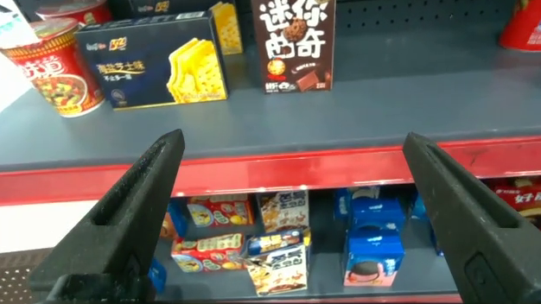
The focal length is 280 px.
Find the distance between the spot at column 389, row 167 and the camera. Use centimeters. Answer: 29.2 centimeters, roughly.
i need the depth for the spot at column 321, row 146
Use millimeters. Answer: Roughly 294 millimeters from the viewpoint.
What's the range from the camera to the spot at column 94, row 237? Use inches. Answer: 2.9 inches.
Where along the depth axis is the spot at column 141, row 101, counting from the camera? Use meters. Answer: Looks like 0.373 meters.
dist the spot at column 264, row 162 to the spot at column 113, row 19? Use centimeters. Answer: 38.5 centimeters
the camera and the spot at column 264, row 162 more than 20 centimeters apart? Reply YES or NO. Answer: YES.
